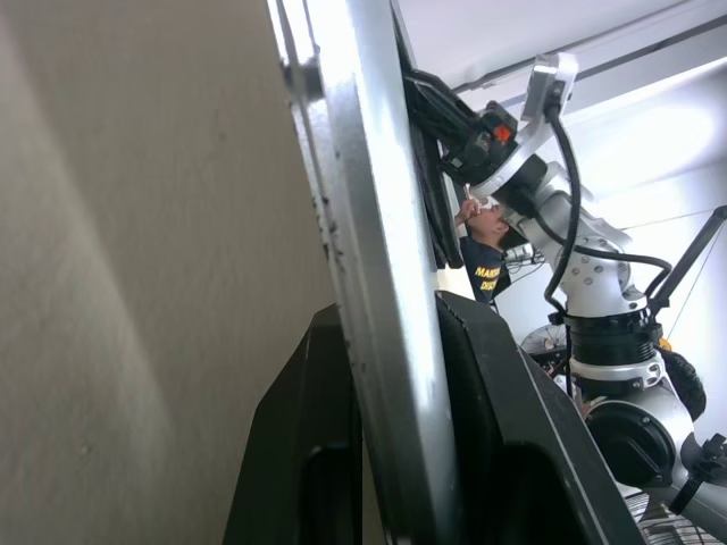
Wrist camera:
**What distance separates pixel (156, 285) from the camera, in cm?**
The estimated depth of pixel (156, 285) from the camera is 10.3 cm.

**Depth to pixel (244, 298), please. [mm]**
Along the camera's viewing axis, pixel (244, 298) is 102 mm out.

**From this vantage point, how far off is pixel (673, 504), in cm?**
From where the picture was taken, pixel (673, 504) is about 33.2 cm away.

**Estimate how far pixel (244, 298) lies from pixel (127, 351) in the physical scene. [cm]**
The straight-line distance between pixel (127, 351) and pixel (244, 298) is 2.8 cm.

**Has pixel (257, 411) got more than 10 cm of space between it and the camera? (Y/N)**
N.

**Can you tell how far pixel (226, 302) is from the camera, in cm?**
Seen from the camera, pixel (226, 302) lies at a depth of 10.2 cm.

